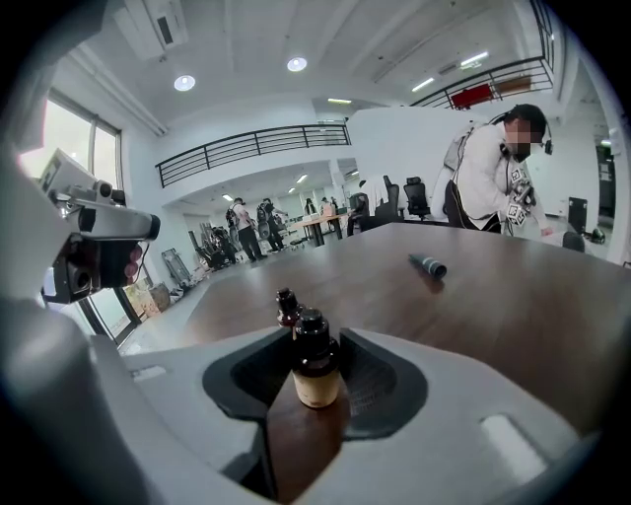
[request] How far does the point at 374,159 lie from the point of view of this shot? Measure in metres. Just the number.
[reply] 3.595
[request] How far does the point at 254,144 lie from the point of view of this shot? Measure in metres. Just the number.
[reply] 3.415
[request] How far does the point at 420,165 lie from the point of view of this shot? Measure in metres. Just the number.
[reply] 2.557
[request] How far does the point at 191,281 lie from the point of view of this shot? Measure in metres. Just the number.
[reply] 2.943
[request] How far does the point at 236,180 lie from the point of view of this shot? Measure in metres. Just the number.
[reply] 3.839
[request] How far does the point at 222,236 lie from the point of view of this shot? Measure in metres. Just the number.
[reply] 4.622
